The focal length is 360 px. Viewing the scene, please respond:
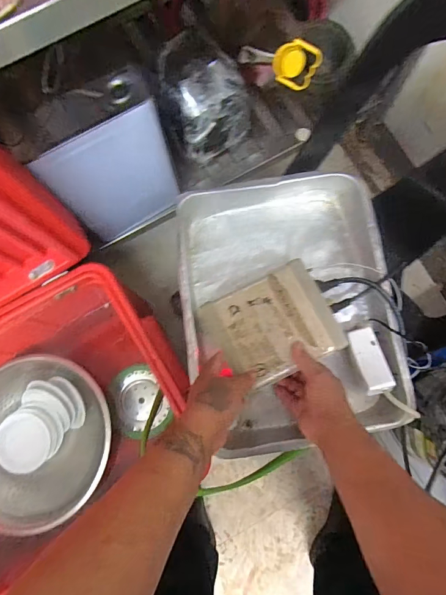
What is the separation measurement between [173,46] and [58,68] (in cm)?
26.8

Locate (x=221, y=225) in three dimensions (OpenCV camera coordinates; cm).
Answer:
(-0.3, -13.0, 63.7)

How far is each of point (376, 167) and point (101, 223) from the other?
2.646 ft

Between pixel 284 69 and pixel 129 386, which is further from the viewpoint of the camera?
pixel 129 386

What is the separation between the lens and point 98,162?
2.332 ft

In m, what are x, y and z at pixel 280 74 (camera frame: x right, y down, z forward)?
(0.119, -0.464, 0.741)

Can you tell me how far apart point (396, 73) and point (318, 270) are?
0.599 metres

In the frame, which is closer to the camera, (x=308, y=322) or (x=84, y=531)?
(x=84, y=531)

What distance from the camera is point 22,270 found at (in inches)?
25.68

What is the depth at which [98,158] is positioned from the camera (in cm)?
70.4

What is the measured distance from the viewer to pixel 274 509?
3.190ft

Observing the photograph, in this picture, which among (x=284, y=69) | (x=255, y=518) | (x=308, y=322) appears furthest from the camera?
(x=255, y=518)

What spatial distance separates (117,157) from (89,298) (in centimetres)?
33.3

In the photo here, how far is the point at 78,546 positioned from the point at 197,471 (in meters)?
0.134

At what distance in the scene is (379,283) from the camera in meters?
0.547

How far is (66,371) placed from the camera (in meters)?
0.838

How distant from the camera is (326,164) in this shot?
111.9 centimetres

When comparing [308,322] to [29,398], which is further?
[29,398]

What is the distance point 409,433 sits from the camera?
0.545 m

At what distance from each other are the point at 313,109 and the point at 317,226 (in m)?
0.493

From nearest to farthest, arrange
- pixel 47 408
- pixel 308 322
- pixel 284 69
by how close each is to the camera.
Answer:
pixel 308 322 → pixel 284 69 → pixel 47 408

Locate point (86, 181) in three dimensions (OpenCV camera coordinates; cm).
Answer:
(-28.2, -23.9, 73.4)

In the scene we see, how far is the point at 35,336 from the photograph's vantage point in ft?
2.711
